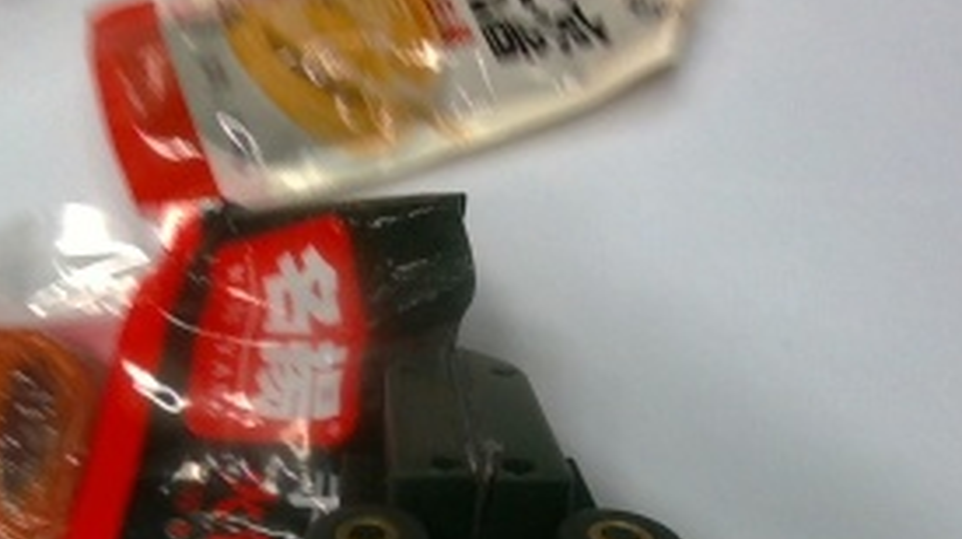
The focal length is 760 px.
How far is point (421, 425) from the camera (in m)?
0.089
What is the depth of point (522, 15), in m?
0.193
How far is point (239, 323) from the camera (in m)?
0.137
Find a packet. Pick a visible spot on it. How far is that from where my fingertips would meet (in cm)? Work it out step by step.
Where the fingertips would meet: pixel (432, 425), depth ≈ 11.2 cm
Packet: pixel (306, 75), depth ≈ 18.0 cm
Ahead = object depth − fingertip depth = 18.0 − 11.2 = 6.8 cm
Right of the fingertips ≈ -2.5 cm
Down from the fingertips ≈ -7.9 cm
Distance = √(ahead² + right² + down²) = √(6.8² + (-2.5)² + (-7.9)²) = 10.7 cm
